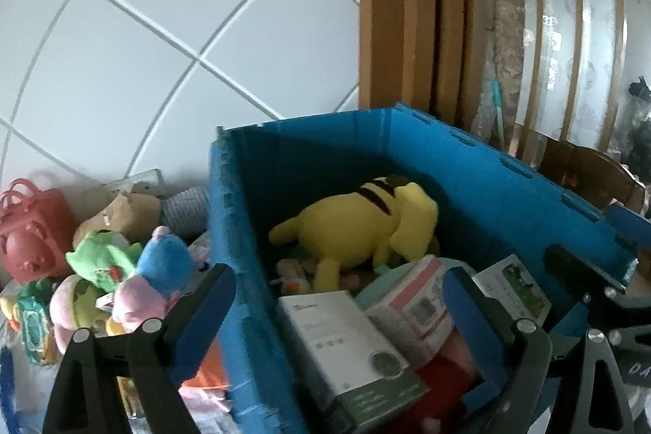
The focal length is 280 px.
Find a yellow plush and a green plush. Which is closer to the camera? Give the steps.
Yellow plush: pixel (389, 214), depth ~ 45.0 cm
Green plush: pixel (103, 259), depth ~ 36.2 cm
Comparison: 36.2 < 45.0
Closer: green plush
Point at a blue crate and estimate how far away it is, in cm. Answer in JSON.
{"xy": [498, 208], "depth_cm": 38.5}
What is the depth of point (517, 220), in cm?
35.1
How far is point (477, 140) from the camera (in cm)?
41.2
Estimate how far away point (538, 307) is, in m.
0.265
